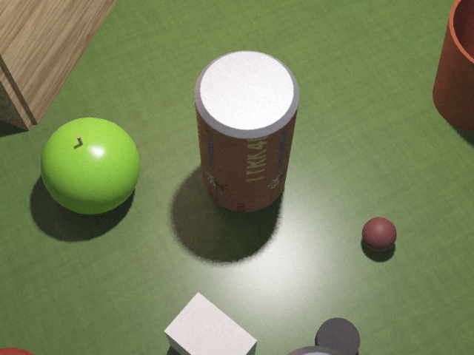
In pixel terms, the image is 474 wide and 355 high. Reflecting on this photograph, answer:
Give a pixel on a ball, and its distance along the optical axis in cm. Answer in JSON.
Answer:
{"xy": [379, 234], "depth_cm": 45.3}

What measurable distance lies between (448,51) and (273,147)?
0.542ft

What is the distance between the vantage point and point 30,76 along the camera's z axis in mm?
484

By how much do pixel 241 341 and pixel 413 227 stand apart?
169mm

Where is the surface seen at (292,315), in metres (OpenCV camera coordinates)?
(0.040, 0.099, 0.451)

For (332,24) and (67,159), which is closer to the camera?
(67,159)

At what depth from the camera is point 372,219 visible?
18.27 inches

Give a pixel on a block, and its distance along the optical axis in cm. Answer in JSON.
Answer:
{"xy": [207, 331], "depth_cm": 40.1}

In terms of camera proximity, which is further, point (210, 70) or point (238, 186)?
point (238, 186)

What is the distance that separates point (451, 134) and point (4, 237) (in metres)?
0.365

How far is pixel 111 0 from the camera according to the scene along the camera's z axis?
569 mm

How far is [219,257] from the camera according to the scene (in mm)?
470

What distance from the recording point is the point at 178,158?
0.507 meters

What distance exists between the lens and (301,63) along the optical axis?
54.9 cm

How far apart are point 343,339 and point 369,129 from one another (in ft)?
0.587

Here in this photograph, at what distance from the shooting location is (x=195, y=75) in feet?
1.783

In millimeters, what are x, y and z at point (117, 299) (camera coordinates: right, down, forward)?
(-87, 88, 456)

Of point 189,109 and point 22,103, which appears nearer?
point 22,103

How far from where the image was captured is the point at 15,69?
46.1 centimetres
